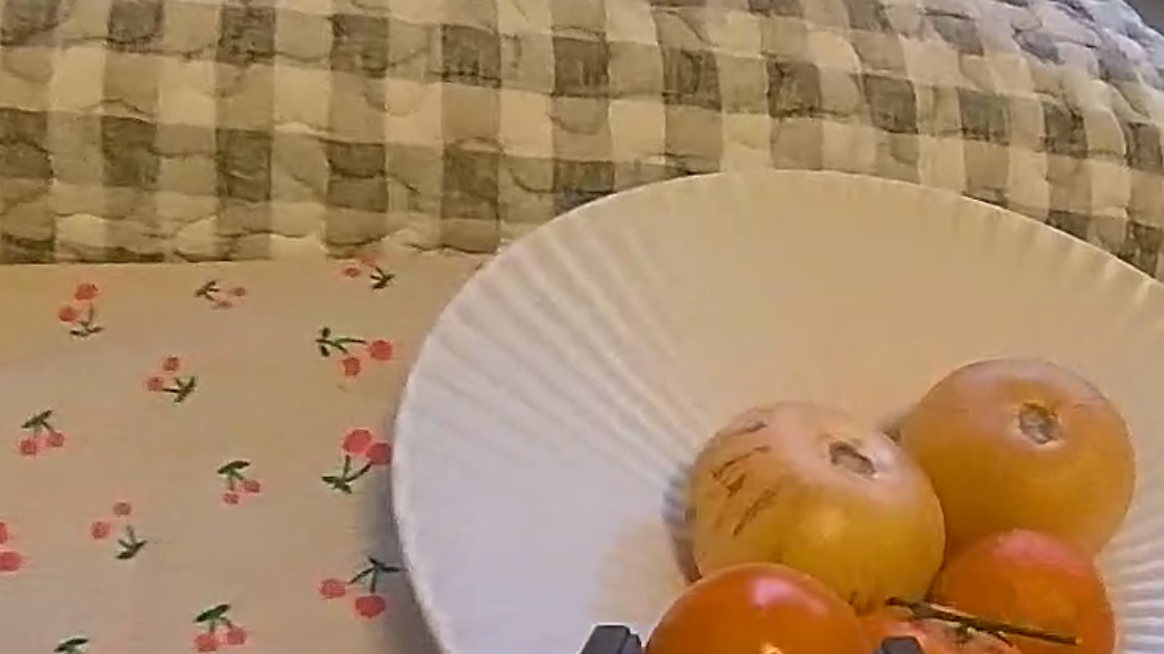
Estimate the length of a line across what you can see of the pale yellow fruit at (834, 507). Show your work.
Real size ≈ 4.9 cm
Edges: (690, 473), (944, 533)
Size in the image = √((944 − 690)² + (533 − 473)²) = 261 px
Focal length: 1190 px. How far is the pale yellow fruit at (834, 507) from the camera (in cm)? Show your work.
Depth = focal length × real size / size in the image = 1190 × 4.9 / 261 = 22.3 cm
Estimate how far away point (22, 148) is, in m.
0.256
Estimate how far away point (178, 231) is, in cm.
28.3
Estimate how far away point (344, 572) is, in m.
0.230
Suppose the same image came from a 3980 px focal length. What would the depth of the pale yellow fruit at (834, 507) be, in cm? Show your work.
Depth = focal length × real size / size in the image = 3980 × 4.9 / 261 = 74.7 cm
